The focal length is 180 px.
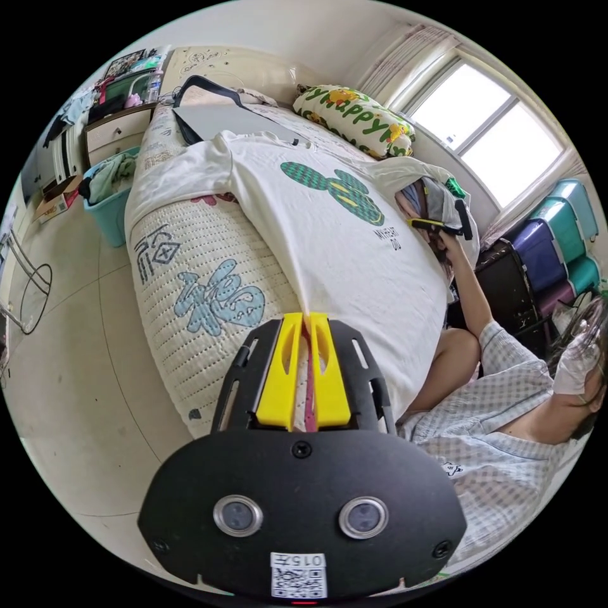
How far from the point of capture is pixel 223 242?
0.185m

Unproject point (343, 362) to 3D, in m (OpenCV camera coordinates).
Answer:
(0.018, 0.025, 0.083)

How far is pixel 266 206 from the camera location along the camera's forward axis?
0.213 m

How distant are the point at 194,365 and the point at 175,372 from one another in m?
0.025

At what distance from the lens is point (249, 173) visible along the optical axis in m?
0.234

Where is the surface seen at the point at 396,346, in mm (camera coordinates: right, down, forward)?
(118, 48, 217)

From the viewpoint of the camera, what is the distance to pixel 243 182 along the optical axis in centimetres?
22.6

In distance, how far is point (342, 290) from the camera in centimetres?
21.6

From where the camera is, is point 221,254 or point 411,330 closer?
point 221,254

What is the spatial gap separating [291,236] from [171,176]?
0.783ft

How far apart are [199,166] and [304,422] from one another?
402mm

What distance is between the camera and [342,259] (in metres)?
0.242

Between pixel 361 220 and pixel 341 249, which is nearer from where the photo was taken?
pixel 341 249

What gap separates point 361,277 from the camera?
0.243 meters

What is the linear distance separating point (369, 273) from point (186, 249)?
0.807 feet

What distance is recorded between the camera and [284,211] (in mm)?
234

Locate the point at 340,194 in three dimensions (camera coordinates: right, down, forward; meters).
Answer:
(0.074, -0.257, 0.344)

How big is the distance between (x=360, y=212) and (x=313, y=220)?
15.6cm

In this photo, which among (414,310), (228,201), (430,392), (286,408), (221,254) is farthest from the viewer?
(430,392)

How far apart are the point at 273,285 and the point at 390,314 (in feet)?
0.545

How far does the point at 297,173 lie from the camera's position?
314 mm

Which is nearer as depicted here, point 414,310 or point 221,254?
point 221,254

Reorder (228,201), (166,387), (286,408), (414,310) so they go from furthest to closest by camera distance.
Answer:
(414,310) > (228,201) > (166,387) > (286,408)
